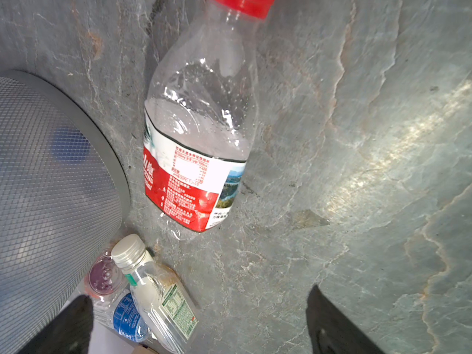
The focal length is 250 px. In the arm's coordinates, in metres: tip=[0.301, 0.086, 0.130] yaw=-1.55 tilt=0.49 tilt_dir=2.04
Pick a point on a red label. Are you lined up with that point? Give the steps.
Red label: pixel (185, 201)
Spot straight below the gripper: (269, 140)
Gap right in the picture ≈ -0.041 m
Gap up in the picture ≈ -0.025 m
Picture right, in the arm's axes = (cos(yaw), sin(yaw)) = (cos(-1.55), sin(-1.55)) = (0.021, -1.000)
Picture up, in the arm's axes = (-sin(yaw), cos(yaw)) = (1.000, 0.021)
Move = gap right × picture right + gap up × picture up = -0.041 × (0.021, -1.000) + (-0.025) × (1.000, 0.021) = (-0.026, 0.040) m
New position = tip + move = (0.301, 0.086) + (-0.026, 0.040) = (0.275, 0.126) m
Length of the move = √((-0.026)² + 0.040²) = 0.048 m
Lined up (within 0.02 m)? 0.048 ≥ 0.02, so no
